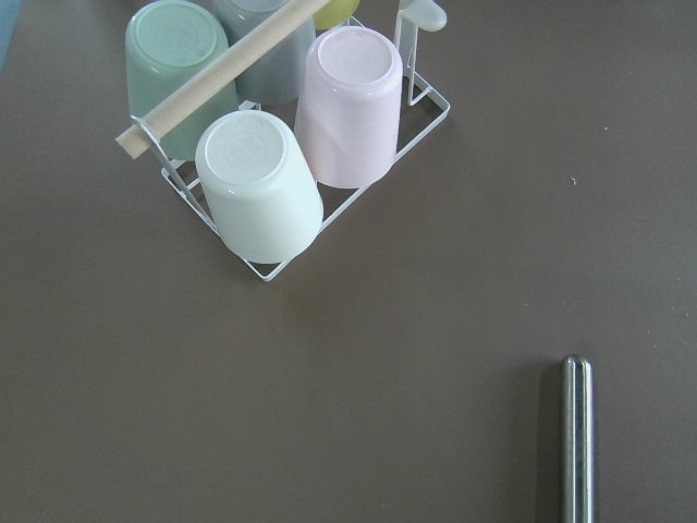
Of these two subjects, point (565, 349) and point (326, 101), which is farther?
point (565, 349)

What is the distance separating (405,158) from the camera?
456 millimetres

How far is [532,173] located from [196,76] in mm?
309

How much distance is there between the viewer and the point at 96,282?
0.421m

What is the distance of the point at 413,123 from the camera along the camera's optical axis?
0.462 metres

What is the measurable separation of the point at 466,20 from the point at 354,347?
331mm

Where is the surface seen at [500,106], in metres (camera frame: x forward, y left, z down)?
(0.471, -0.141, -0.147)

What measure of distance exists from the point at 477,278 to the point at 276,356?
182 mm

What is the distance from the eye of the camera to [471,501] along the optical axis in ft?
1.294

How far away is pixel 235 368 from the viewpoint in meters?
0.410

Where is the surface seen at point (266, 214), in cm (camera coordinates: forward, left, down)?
(29.2, 4.8, -2.9)

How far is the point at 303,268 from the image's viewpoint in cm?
43.0

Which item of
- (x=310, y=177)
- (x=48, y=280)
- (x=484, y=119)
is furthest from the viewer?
(x=484, y=119)

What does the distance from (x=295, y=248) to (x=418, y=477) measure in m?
0.208

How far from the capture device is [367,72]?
29.2 centimetres

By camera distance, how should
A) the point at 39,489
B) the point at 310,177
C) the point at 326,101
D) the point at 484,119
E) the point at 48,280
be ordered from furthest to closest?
the point at 484,119, the point at 48,280, the point at 39,489, the point at 310,177, the point at 326,101

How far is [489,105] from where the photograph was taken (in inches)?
18.53

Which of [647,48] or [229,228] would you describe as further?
[647,48]

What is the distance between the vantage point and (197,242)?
43.2 cm

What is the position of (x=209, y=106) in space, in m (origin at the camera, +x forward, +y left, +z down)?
(0.317, 0.087, -0.099)

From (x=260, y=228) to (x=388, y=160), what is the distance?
106 mm

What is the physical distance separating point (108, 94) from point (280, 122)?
0.854ft
